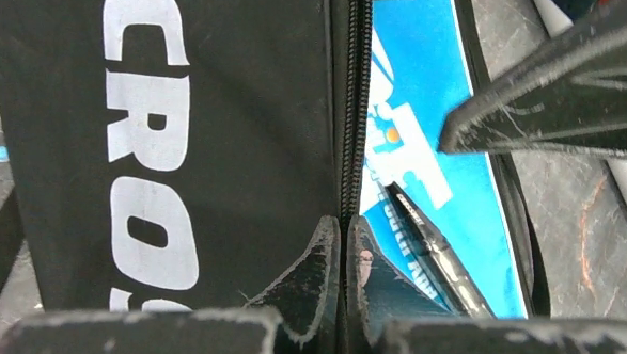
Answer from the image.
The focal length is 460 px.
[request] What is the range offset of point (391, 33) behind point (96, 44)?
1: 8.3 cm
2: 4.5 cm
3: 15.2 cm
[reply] 3
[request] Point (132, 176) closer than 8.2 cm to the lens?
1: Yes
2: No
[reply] 2
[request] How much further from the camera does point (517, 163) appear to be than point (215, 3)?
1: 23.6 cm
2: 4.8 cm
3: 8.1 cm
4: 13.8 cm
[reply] 1
